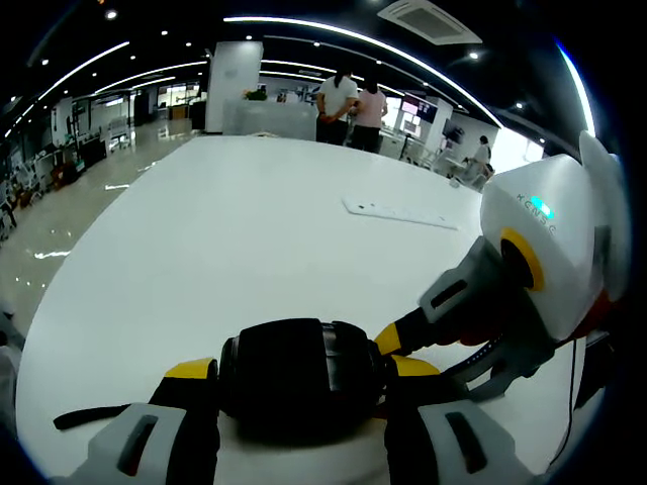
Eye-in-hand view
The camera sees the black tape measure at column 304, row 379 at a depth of 68 millimeters.
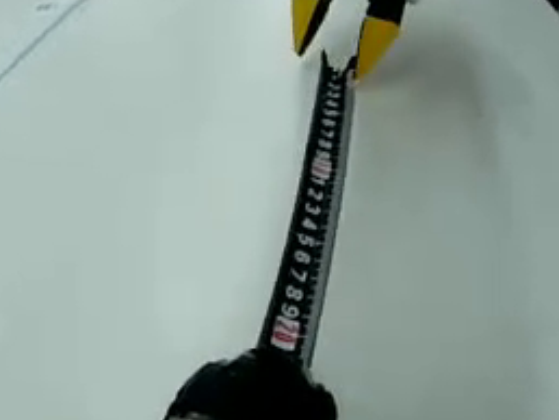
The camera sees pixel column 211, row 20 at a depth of 389 millimeters.
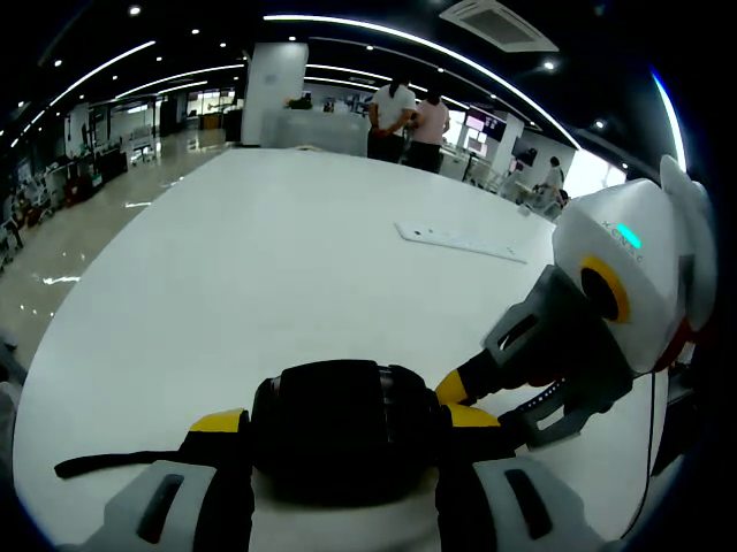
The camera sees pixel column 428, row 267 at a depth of 302 millimeters.
